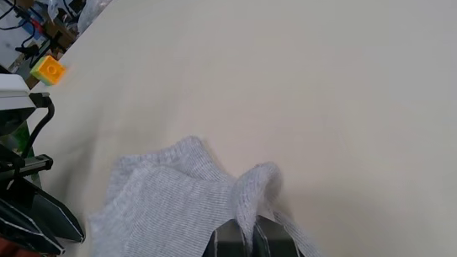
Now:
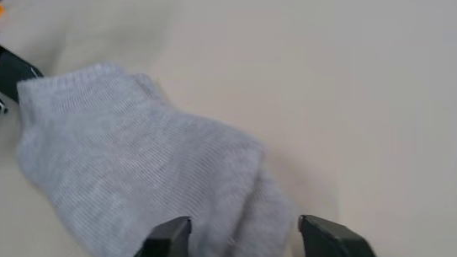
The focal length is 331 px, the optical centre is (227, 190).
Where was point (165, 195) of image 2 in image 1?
out of view
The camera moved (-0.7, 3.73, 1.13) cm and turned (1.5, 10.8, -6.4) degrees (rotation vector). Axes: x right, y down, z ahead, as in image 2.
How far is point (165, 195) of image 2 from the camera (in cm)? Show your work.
In image 1: out of view, so can't triangulate
Depth by eye ~ 12.1 cm
